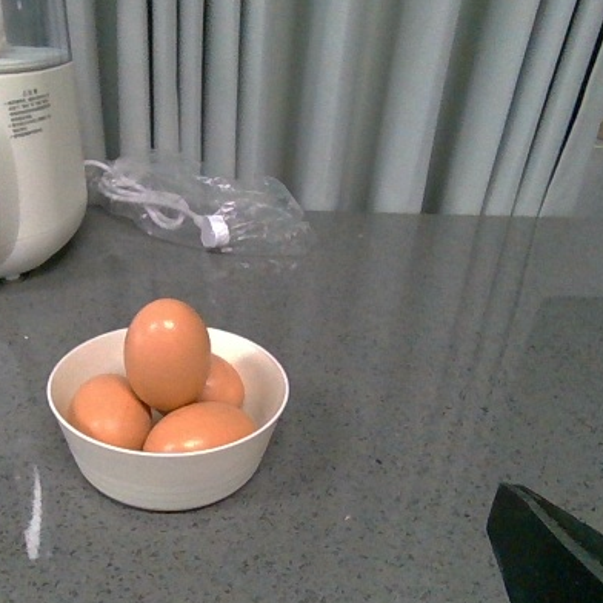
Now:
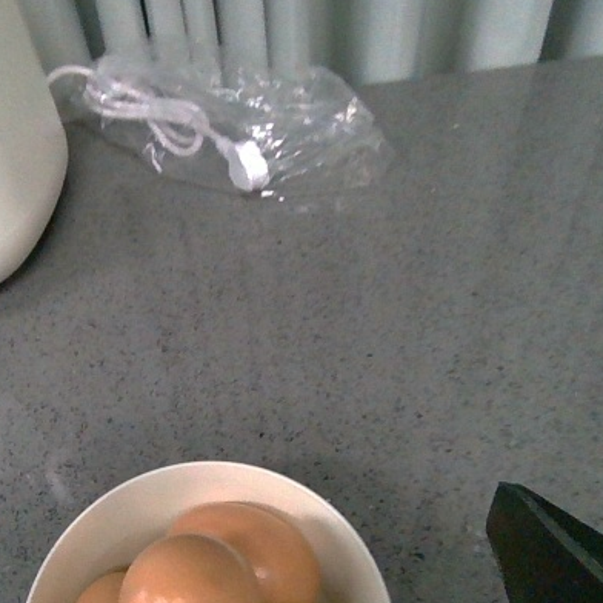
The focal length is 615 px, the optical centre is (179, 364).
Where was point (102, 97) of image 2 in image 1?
[112, 186]
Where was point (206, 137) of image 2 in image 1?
[187, 216]
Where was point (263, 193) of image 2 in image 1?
[224, 249]
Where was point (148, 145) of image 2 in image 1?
[143, 215]
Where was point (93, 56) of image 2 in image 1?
[110, 159]
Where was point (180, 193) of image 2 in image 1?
[163, 246]
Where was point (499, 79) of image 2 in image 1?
[393, 217]
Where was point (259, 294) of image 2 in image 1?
[215, 297]
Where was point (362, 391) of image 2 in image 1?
[281, 344]
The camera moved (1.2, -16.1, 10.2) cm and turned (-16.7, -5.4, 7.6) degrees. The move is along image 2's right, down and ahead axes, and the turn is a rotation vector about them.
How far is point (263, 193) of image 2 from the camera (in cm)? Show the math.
Same point in image 1: (224, 249)
Lens distortion: small
With the camera's turn undone = (224, 249) rotated by (16.7, 5.4, -7.6) degrees = (261, 35)
Shift in y = 35 - 193 = -158 px
Pixels from centre = 35 - 364 = -329 px
Depth = (focal length · move down - pixels from centre · move ahead) / shift = (615 · (-16.1) - (-329) · 10.2) / (-158) = (-9901.5 - (-3355.8)) / (-158) = -6545.7 / (-158) = 41.4 cm
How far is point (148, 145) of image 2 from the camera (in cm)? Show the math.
Same point in image 1: (143, 215)
Lens distortion: small
With the camera's turn undone = (143, 215) rotated by (16.7, 5.4, -7.6) degrees = (166, 9)
Shift in y = 9 - 145 = -136 px
Pixels from centre = 9 - 364 = -355 px
Depth = (focal length · move down - pixels from centre · move ahead) / shift = (615 · (-16.1) - (-355) · 10.2) / (-136) = (-9901.5 - (-3621)) / (-136) = -6280.5 / (-136) = 46.2 cm
